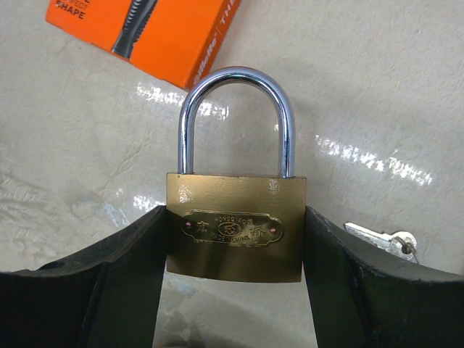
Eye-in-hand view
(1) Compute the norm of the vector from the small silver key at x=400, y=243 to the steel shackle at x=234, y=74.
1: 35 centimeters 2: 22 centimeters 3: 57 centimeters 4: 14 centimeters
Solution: 4
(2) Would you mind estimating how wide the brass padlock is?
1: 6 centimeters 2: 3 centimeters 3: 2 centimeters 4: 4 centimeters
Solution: 1
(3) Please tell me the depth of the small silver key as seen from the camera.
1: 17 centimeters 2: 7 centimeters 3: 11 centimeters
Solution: 1
